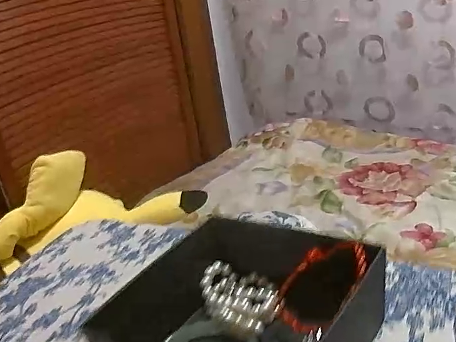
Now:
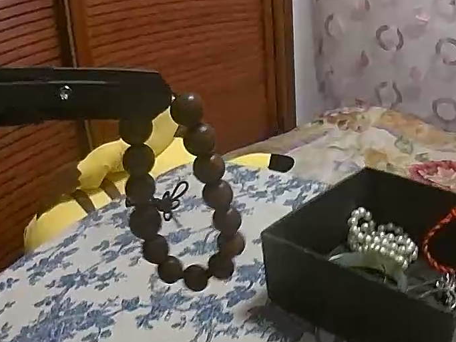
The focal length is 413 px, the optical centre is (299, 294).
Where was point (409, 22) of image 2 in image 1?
[329, 26]
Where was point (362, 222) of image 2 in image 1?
[218, 279]
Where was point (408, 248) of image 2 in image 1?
[265, 306]
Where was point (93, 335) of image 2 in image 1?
out of view
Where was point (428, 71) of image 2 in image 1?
[354, 73]
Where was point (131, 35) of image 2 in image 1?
[34, 90]
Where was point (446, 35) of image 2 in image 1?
[369, 32]
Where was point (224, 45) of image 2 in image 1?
[134, 82]
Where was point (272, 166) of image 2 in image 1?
[179, 208]
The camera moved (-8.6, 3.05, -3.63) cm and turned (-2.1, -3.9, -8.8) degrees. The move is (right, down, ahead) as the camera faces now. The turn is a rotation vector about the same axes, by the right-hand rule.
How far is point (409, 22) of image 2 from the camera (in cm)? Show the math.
Match in image 1: (329, 26)
Lens distortion: too large to triangulate
Depth ≈ 170.1 cm
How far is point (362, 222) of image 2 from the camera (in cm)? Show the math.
Match in image 1: (218, 279)
Lens distortion: small
Corrected for the turn = (218, 279) rotated by (2.1, 3.9, 8.8) degrees = (251, 254)
Disparity in x = 251 − 362 = -111 px
Pixels from centre = 251 − 299 = -48 px
Depth = (focal length × move right − pixels from centre × move ahead) ÷ disparity = (413 × (-8.6) − (-48) × (-3.63)) ÷ (-111) = (-3551.8 − 174.24) ÷ (-111) = -3726.04 ÷ (-111) = 33.6 cm
